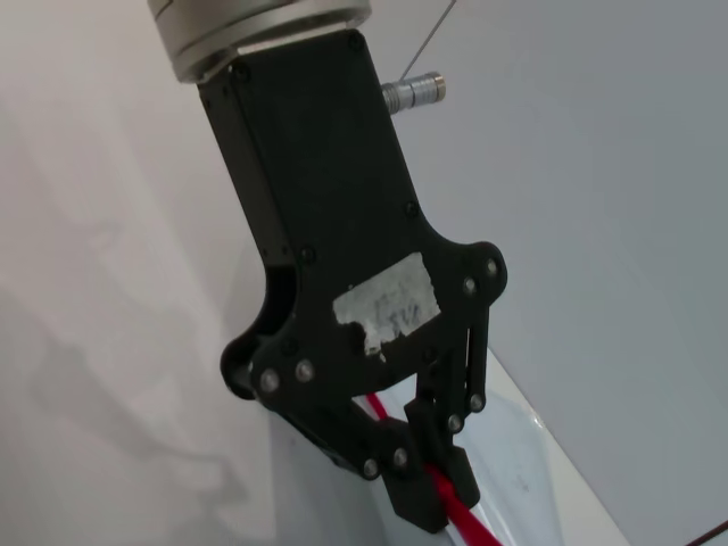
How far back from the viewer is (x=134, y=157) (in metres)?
0.42

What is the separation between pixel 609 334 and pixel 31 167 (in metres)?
0.35

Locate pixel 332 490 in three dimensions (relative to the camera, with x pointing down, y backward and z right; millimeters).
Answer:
(102, -327, -18)

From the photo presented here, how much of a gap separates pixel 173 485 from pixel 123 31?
0.36 meters

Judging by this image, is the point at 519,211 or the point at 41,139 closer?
the point at 41,139

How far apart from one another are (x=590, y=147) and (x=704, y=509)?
8.92 inches

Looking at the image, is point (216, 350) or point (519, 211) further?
point (519, 211)

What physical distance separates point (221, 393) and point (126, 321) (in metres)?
0.06

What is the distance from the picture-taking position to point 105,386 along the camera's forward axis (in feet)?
0.98

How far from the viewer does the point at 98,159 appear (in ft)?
1.30

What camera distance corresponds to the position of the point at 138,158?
1.369 ft

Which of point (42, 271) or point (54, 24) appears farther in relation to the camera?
point (54, 24)

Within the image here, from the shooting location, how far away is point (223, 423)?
318mm

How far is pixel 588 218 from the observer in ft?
1.46

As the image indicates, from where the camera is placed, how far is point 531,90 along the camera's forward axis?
0.47 metres

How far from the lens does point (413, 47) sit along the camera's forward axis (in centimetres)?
54.9

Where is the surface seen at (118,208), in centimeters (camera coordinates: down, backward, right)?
(-3.6, -37.8, -13.8)
